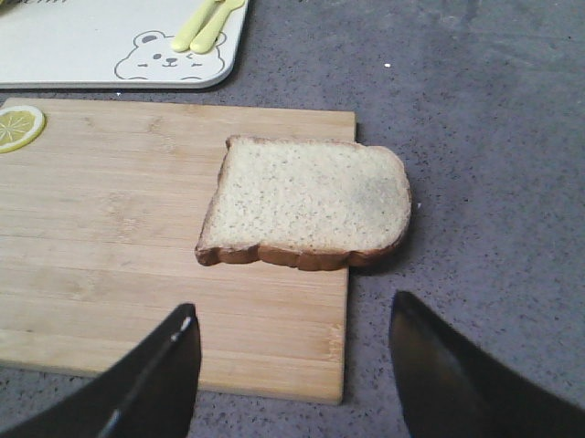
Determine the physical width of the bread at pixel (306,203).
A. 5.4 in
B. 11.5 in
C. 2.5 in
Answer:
A. 5.4 in
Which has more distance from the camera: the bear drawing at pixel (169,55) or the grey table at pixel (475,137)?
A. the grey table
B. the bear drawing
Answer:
B. the bear drawing
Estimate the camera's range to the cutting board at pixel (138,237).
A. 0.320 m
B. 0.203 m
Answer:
A. 0.320 m
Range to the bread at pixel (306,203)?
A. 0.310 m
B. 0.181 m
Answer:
A. 0.310 m
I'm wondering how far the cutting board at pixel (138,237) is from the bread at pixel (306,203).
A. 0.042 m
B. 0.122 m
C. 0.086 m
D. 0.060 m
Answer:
B. 0.122 m
